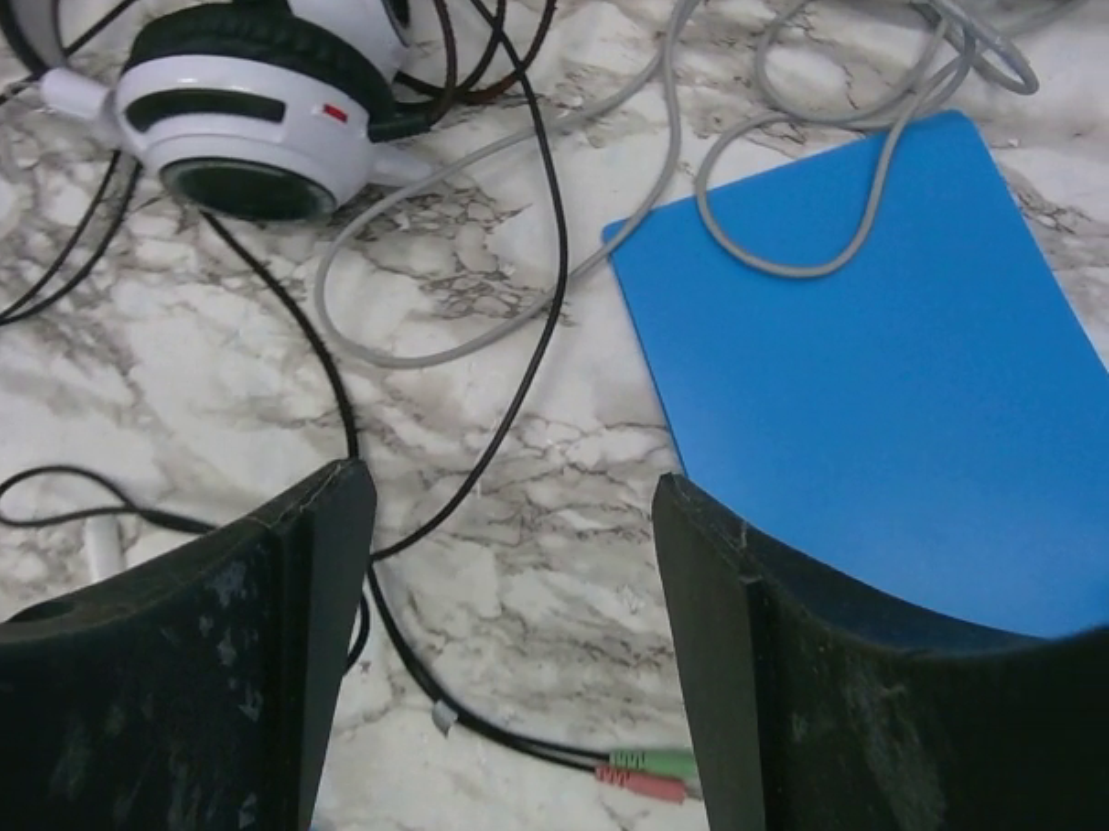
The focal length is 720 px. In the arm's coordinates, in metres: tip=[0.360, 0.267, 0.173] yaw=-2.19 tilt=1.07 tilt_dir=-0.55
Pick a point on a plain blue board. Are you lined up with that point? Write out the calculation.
Plain blue board: at (899, 412)
Where the gripper would land, going straight down: (567, 520)
Gap right in the image: about 0.130 m
Gap up in the image: about 0.038 m
Image right, in the arm's axes = (cos(yaw), sin(yaw)) = (cos(-2.19), sin(-2.19)) = (-0.580, -0.814)
Image up, in the arm's axes = (-sin(yaw), cos(yaw)) = (0.814, -0.580)
Move = gap right * image right + gap up * image up = 0.130 * (-0.580, -0.814) + 0.038 * (0.814, -0.580) = (-0.044, -0.128) m
Goal = tip + move = (0.360, 0.267) + (-0.044, -0.128) = (0.316, 0.139) m
Length of the move = sqrt((-0.044)^2 + (-0.128)^2) = 0.135 m
Lined up (within 0.02 m)? 0.135 >= 0.02, so no
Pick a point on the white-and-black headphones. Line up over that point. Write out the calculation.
White-and-black headphones: at (253, 101)
Where the gripper would land, going straight down: (567, 520)
Gap right in the image: about -0.096 m
Gap up in the image: about 0.139 m
Image right, in the arm's axes = (cos(yaw), sin(yaw)) = (cos(-2.19), sin(-2.19)) = (-0.580, -0.814)
Image up, in the arm's axes = (-sin(yaw), cos(yaw)) = (0.814, -0.580)
Move = gap right * image right + gap up * image up = -0.096 * (-0.580, -0.814) + 0.139 * (0.814, -0.580) = (0.169, -0.002) m
Goal = tip + move = (0.360, 0.267) + (0.169, -0.002) = (0.529, 0.265) m
Length of the move = sqrt(0.169^2 + (-0.002)^2) = 0.169 m
Lined up to begin with (within 0.02 m)? 0.169 >= 0.02, so no
